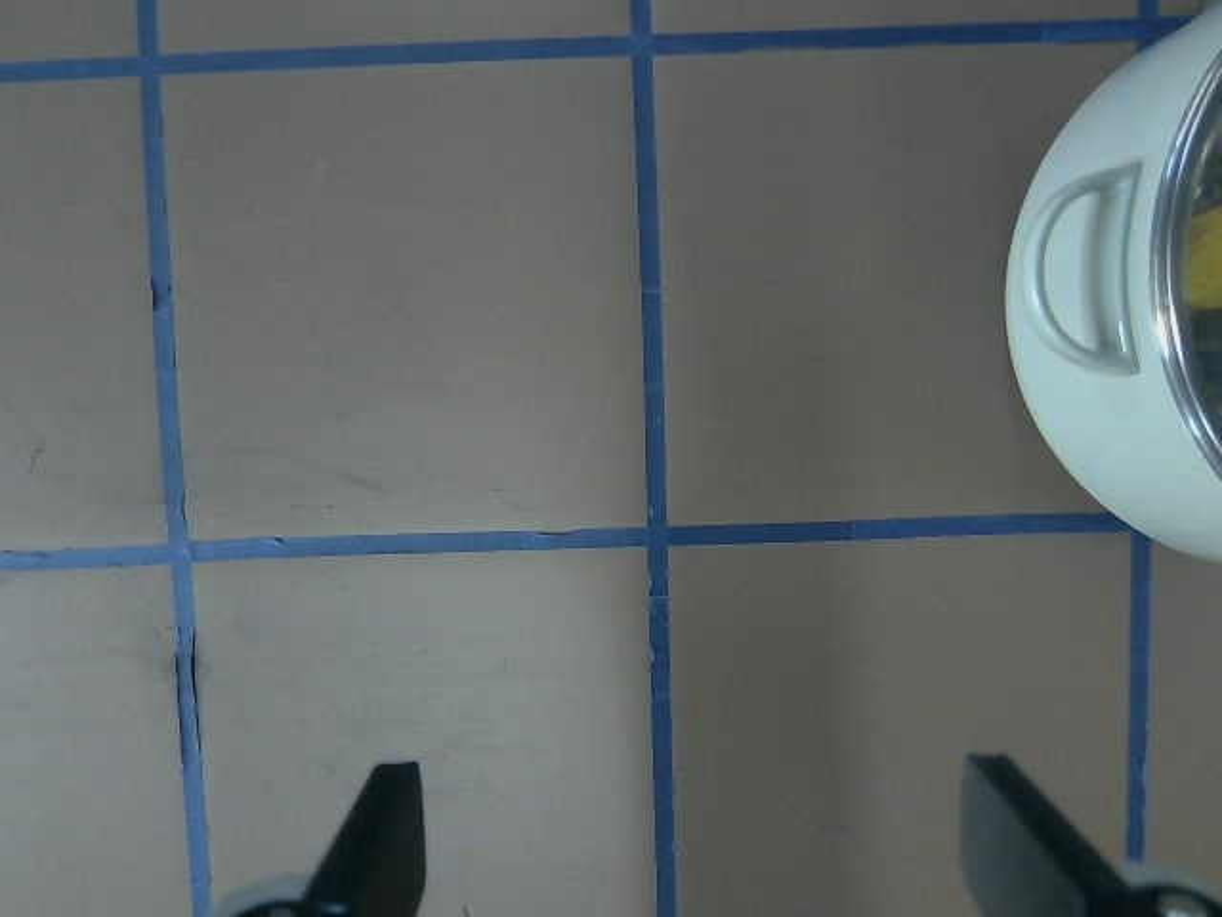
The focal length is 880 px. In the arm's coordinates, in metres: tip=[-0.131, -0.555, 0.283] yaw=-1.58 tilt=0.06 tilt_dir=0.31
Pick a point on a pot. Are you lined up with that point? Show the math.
Pot: pixel (1114, 277)
Spot straight below the gripper: (651, 546)
Offset right in the picture ≈ 0.162 m
Offset up in the picture ≈ 0.113 m
Picture right, in the arm's axes = (cos(yaw), sin(yaw)) = (cos(-1.58), sin(-1.58)) = (-0.009, -1.000)
Picture up, in the arm's axes = (-sin(yaw), cos(yaw)) = (1.000, -0.009)
Move = offset right × picture right + offset up × picture up = 0.162 × (-0.009, -1.000) + 0.113 × (1.000, -0.009) = (0.112, -0.163) m
Goal = tip + move = (-0.131, -0.555) + (0.112, -0.163) = (-0.019, -0.718) m
Length of the move = √(0.112² + (-0.163)²) = 0.198 m
Lined up (within 0.02 m)? 0.198 ≥ 0.02, so no
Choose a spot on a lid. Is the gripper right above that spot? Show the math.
Lid: pixel (1190, 199)
Spot straight below the gripper: (651, 546)
Offset right in the picture ≈ 0.180 m
Offset up in the picture ≈ 0.137 m
Picture right, in the arm's axes = (cos(yaw), sin(yaw)) = (cos(-1.58), sin(-1.58)) = (-0.009, -1.000)
Picture up, in the arm's axes = (-sin(yaw), cos(yaw)) = (1.000, -0.009)
Move = offset right × picture right + offset up × picture up = 0.180 × (-0.009, -1.000) + 0.137 × (1.000, -0.009) = (0.135, -0.181) m
Goal = tip + move = (-0.131, -0.555) + (0.135, -0.181) = (0.004, -0.736) m
Length of the move = √(0.135² + (-0.181)²) = 0.226 m
Lined up (within 0.02 m)? 0.226 ≥ 0.02, so no
